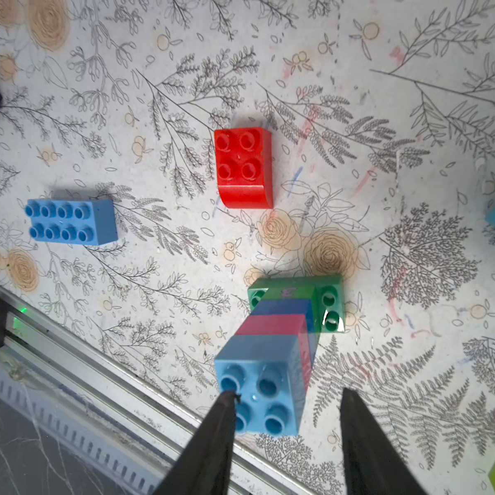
Operator: how much distance between gripper fingers and the curved green brick at [323, 289]
Robot: ~90 millimeters
Operator: Which horizontal and vertical shift centers the end effector on the light blue brick at [67, 222]?
Robot: 173 millimeters to the left; 8 millimeters up
Operator: Would a 110 millimeters advance of the TCP along its approach vector fall short of the light blue brick at [67, 222]? Write 1 for yes and 0 for no.
Robot: 1
